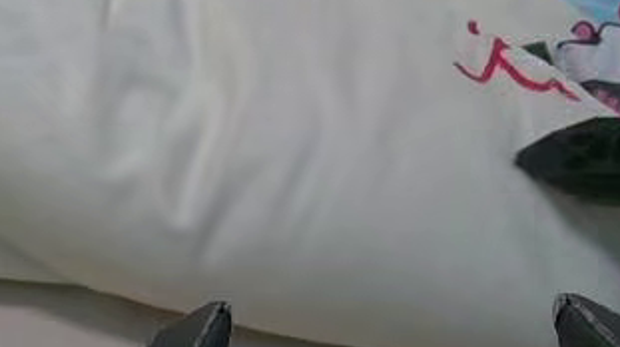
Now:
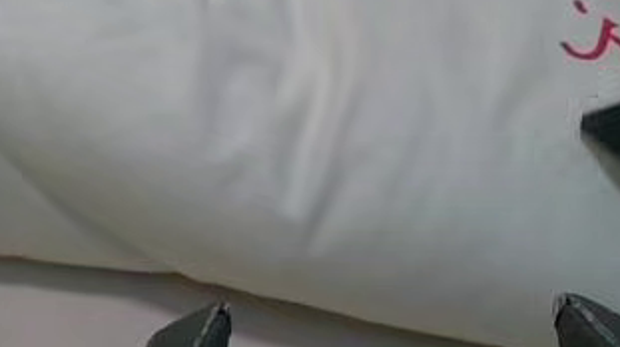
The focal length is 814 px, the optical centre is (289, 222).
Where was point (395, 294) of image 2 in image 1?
[286, 305]
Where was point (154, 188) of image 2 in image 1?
[49, 204]
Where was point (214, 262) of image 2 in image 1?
[110, 275]
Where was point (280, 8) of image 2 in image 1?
[178, 28]
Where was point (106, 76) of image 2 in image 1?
[2, 95]
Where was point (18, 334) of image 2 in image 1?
out of view
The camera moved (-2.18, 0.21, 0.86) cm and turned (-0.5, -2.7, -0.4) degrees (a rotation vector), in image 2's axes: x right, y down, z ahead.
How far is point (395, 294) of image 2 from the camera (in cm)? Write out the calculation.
In image 1: (286, 305)
Lens distortion: small
Without the rotation = (286, 305) rotated by (0.5, 2.7, 0.4) degrees = (324, 298)
Shift in x = 324 - 395 = -71 px
Pixels from centre = 324 - 289 = 35 px
Depth = (focal length * move right - pixels from centre * move ahead) / shift = (814 * (-2.18) - 35 * 0.86) / (-71) = (-1774.52 - 30.1) / (-71) = -1804.62 / (-71) = 25.4 cm
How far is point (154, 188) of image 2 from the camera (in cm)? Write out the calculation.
In image 1: (49, 204)
Lens distortion: small
Without the rotation = (49, 204) rotated by (0.5, 2.7, 0.4) degrees = (90, 196)
Shift in x = 90 - 154 = -64 px
Pixels from centre = 90 - 289 = -199 px
Depth = (focal length * move right - pixels from centre * move ahead) / shift = (814 * (-2.18) - (-199) * 0.86) / (-64) = (-1774.52 - (-171.14)) / (-64) = -1603.38 / (-64) = 25.1 cm
